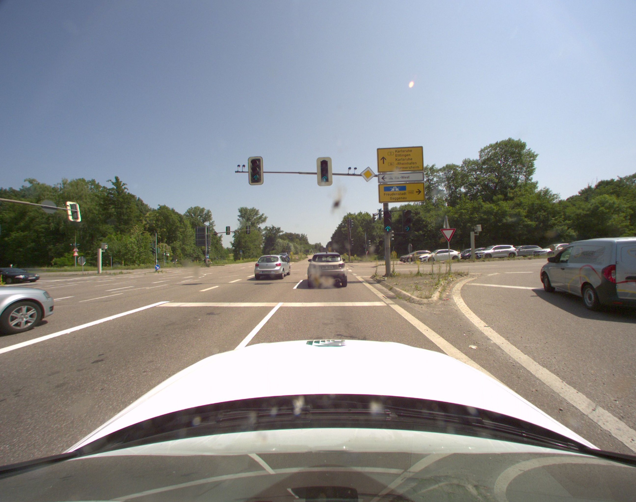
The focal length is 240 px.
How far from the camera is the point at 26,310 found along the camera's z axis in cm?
484

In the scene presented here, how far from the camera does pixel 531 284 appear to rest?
9.74m

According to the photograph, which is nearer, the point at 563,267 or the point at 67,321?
the point at 67,321

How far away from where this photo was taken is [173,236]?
245 feet

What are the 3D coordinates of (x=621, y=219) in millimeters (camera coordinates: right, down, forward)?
(49306, -5003, 39258)

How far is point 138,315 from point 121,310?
3.23 ft

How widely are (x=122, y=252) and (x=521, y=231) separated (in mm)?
72072

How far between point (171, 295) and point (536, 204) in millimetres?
54056

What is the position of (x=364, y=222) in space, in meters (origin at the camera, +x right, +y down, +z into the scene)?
(11.72, -7.46, 65.63)

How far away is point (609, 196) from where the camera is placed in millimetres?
42609

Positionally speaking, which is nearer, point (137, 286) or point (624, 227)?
point (137, 286)

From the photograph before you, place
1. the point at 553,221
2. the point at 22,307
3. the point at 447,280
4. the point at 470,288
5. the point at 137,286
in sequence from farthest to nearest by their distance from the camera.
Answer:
the point at 553,221
the point at 137,286
the point at 447,280
the point at 470,288
the point at 22,307

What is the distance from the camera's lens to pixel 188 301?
755 cm

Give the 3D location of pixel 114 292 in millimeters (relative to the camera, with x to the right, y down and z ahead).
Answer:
(-9349, 1899, 10710)

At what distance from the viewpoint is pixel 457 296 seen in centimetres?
769

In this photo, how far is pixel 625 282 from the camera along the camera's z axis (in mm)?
5146

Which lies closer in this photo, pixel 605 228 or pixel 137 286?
pixel 137 286

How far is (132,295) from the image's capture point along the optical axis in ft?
29.8

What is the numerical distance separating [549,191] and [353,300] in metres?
55.4

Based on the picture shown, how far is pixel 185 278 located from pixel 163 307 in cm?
1223

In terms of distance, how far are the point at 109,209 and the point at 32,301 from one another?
71236mm

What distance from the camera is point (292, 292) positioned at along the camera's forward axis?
9242mm

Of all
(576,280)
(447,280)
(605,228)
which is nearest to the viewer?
(576,280)
